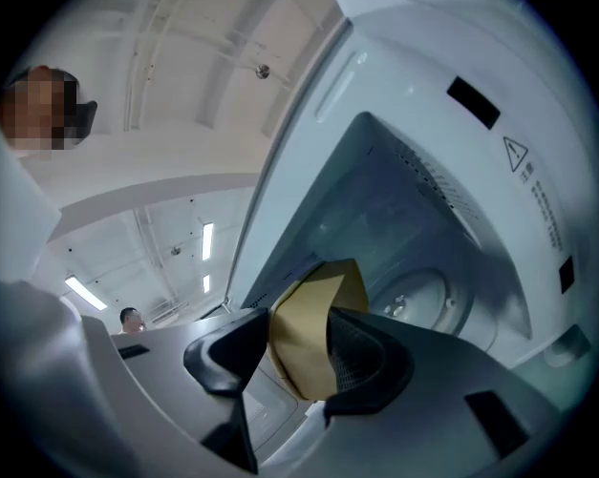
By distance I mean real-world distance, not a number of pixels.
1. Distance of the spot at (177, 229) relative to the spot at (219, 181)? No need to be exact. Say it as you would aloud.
two hundred sixty-two centimetres
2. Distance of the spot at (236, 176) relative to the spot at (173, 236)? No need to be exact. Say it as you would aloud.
two hundred eighty-four centimetres
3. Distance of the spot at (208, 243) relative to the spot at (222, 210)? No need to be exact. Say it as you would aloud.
one hundred twenty-five centimetres
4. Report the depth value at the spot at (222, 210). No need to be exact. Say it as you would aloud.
three hundred sixty-eight centimetres
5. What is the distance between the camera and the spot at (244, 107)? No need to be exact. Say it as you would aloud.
two hundred five centimetres
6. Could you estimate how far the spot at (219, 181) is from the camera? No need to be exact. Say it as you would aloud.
one hundred thirty-one centimetres
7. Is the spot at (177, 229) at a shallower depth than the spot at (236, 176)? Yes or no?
no
